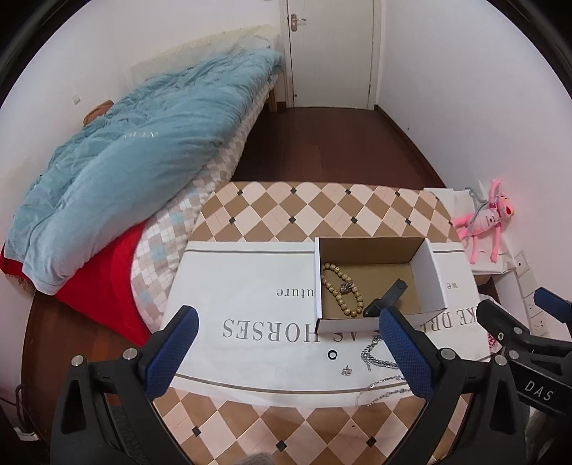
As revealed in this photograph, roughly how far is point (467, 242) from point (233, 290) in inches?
33.81

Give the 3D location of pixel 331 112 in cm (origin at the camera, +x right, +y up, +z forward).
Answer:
(42.9, 127.1, 183.4)

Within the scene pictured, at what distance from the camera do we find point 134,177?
13.08 inches

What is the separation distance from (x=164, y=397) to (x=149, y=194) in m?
0.361

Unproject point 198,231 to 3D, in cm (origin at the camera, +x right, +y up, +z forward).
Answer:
(-17.9, 2.3, 41.5)

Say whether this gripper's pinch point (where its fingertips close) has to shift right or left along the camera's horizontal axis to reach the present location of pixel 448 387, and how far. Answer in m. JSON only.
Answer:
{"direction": "right", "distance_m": 0.053}

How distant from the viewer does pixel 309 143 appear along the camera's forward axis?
4.760 ft

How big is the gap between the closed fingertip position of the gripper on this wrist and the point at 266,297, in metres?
0.206

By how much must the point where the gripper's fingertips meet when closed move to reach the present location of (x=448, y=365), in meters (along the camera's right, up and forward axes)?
(0.059, -0.010, -0.075)

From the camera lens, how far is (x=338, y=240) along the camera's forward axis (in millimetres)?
305

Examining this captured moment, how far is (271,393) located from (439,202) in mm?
525

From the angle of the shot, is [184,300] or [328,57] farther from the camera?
[328,57]

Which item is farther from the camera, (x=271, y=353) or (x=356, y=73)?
(x=356, y=73)

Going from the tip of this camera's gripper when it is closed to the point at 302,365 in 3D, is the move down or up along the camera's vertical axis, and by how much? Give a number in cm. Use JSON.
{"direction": "down", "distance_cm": 13.0}

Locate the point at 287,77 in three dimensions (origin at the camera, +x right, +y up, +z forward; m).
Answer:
(0.002, 1.590, 1.675)

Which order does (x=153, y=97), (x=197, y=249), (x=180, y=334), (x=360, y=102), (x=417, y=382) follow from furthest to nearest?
(x=360, y=102) > (x=153, y=97) > (x=197, y=249) > (x=180, y=334) > (x=417, y=382)

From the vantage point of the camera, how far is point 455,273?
324 mm

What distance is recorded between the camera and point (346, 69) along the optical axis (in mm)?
1570

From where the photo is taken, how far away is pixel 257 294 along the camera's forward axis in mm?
332

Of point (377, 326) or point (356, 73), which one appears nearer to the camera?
point (377, 326)

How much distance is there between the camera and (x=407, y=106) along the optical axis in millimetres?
1263

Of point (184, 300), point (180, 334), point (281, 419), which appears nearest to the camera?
point (180, 334)

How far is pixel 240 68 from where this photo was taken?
871mm

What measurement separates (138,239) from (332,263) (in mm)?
361

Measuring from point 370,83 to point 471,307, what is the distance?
7.380ft

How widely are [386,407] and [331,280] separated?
0.708 ft

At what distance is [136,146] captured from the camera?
1.136 ft
